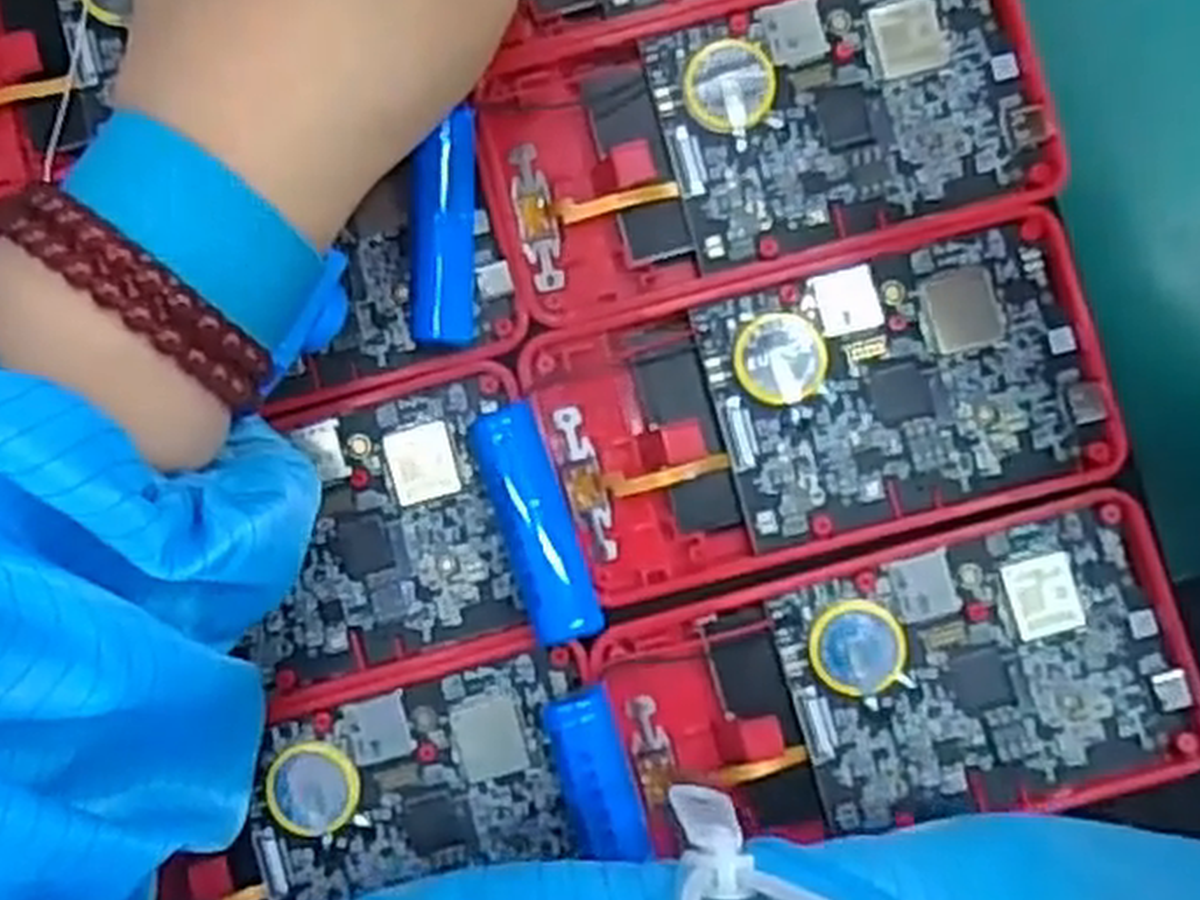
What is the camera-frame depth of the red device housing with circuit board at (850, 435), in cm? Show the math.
Edges: (559, 473), (1097, 331)
Actual span across the line of sight ≈ 12.3 cm
Span in the image = √((1097 − 559)² + (473 − 331)²) = 556 px
Focal length ≈ 1240 px
Depth = focal length × actual span / span in the image = 1240 × 12.3 / 556 = 27.4 cm
